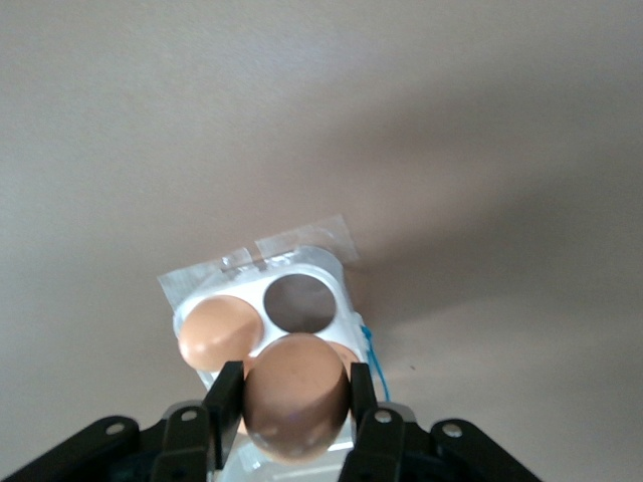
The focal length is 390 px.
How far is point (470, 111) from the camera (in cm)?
20.2
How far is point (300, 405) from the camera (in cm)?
14.3
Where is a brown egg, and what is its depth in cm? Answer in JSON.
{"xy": [297, 389], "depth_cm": 14.7}
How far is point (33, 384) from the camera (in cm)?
30.5
